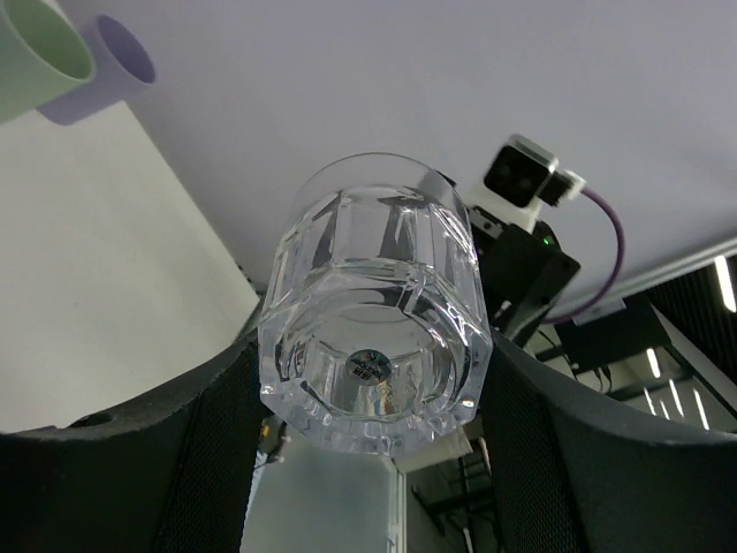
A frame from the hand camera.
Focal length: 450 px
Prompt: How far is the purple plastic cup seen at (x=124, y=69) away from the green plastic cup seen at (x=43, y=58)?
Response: Around 11.9 cm.

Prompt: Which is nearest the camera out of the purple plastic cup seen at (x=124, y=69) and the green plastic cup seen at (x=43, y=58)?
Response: The green plastic cup is closer to the camera.

